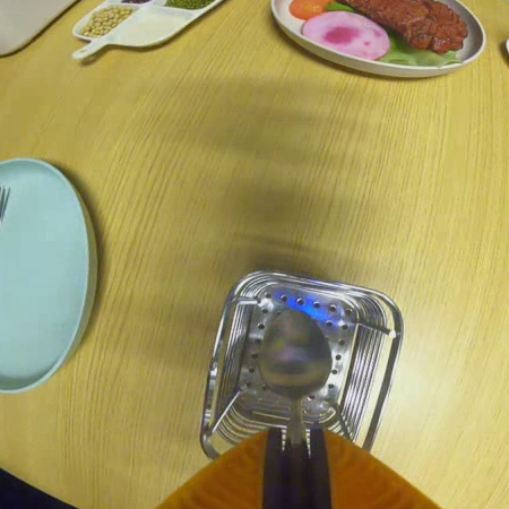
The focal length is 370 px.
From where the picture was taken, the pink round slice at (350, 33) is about 0.251 metres away.
